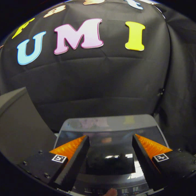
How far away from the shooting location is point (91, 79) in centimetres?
64.1

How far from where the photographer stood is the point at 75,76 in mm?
622

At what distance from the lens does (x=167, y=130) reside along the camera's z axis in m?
0.648

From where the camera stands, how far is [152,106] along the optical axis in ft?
2.584

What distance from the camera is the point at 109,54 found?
550 millimetres

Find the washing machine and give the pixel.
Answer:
(109,128)

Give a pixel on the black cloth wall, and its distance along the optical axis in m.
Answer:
(104, 90), 0.683 m

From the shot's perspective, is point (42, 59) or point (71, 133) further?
point (42, 59)

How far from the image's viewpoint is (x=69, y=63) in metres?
0.571

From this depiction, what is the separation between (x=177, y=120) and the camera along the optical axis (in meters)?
0.543

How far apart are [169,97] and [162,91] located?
0.330 ft

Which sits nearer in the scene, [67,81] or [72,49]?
[72,49]

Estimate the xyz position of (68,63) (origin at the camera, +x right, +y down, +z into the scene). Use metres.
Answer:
(-0.218, -0.282, 0.570)

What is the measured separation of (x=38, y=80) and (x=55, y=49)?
1.004 ft

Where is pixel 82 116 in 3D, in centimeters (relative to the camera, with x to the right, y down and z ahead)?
(-14.9, 19.6, 80.6)

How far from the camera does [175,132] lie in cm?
55.8

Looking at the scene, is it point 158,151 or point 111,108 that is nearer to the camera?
point 158,151

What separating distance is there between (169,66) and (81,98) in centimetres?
83.2

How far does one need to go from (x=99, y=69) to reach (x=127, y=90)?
0.288 meters
